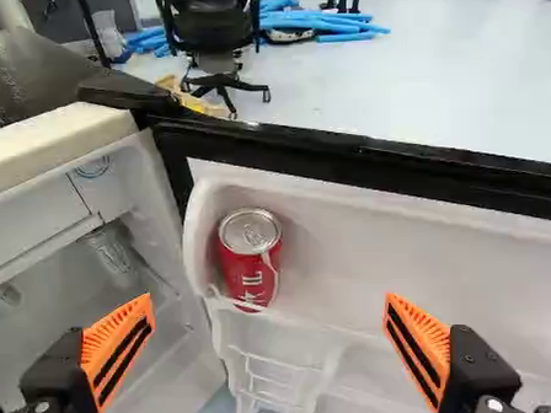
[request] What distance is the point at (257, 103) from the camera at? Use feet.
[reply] It's about 6.8 ft away.
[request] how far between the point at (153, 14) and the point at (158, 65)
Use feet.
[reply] It's about 2.3 ft.
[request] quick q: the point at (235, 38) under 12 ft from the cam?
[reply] Yep
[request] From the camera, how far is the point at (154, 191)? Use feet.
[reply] Depth: 1.0 ft.
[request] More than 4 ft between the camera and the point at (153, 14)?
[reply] Yep
